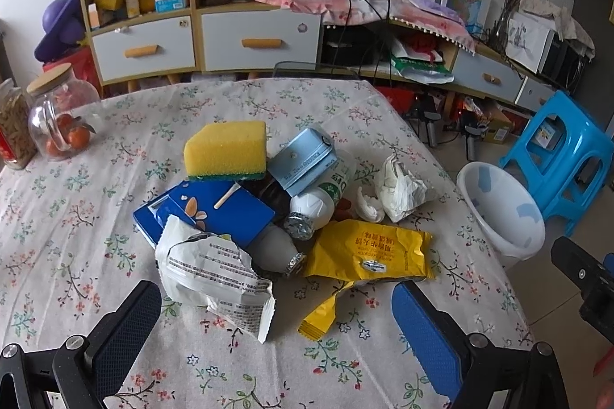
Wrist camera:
Hit the white wrapper near column 202, row 268 from its right side, as seen in the image: would it move toward the picture's middle? -> no
To bring the yellow wrapper near column 350, row 250 toward the white wrapper near column 202, row 268, should the gripper drag it rightward in the image? -> no
